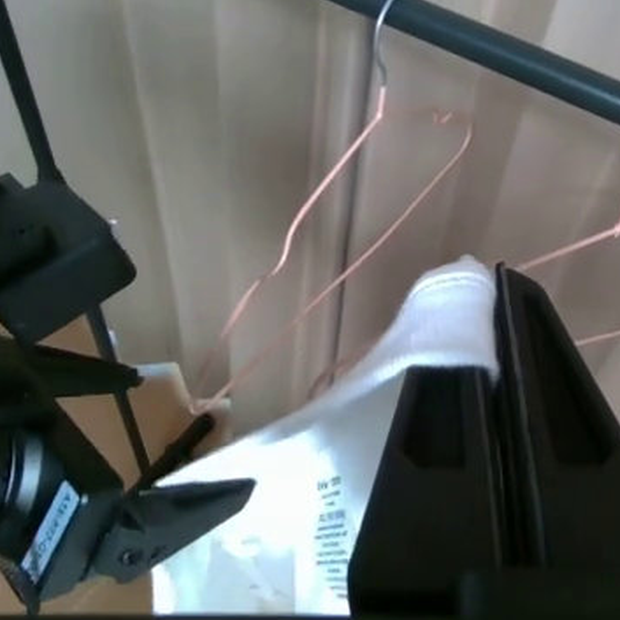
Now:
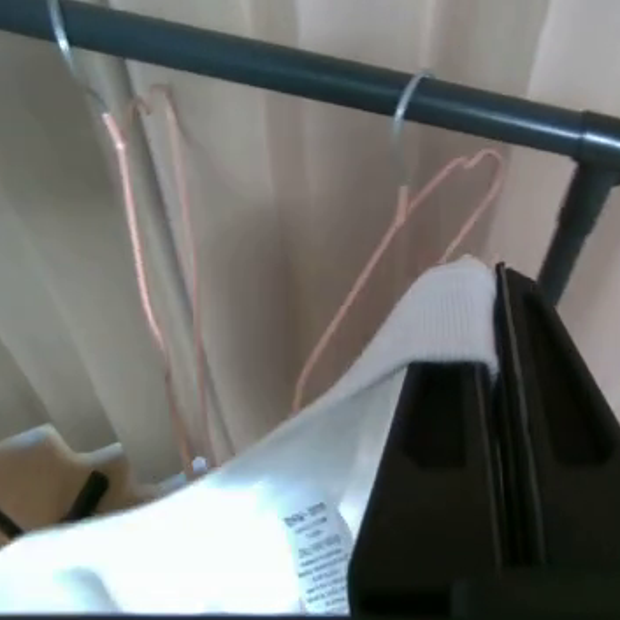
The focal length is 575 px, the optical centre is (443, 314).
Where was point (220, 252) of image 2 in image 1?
[388, 240]
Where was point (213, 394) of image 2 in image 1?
[333, 370]
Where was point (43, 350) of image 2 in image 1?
[201, 292]
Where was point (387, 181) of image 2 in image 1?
[563, 210]
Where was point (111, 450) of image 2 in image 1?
[220, 400]
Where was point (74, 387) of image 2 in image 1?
[214, 332]
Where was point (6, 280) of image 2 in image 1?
[196, 223]
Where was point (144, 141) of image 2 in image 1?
[358, 128]
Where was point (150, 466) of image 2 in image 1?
[252, 423]
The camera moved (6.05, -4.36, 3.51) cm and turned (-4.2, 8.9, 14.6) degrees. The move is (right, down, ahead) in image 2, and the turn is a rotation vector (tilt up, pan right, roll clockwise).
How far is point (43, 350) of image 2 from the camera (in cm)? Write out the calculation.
Same point in image 1: (201, 292)
Lens distortion: too large to triangulate
Depth ≈ 102.1 cm
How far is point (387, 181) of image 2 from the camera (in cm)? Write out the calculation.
Same point in image 1: (563, 210)
Lens distortion: small
Corrected for the turn = (563, 210) rotated by (4.2, -8.9, -14.6) degrees = (439, 152)
Parallax in x = 439 − 387 = 52 px
Pixels from centre = 439 − 443 = -4 px
Depth = (focal length × move right − pixels from centre × move ahead) / parallax = (575 × 6.05 − (-4) × 3.51) / 52 = (3478.75 − (-14.04)) / 52 = 3492.79 / 52 = 67.2 cm
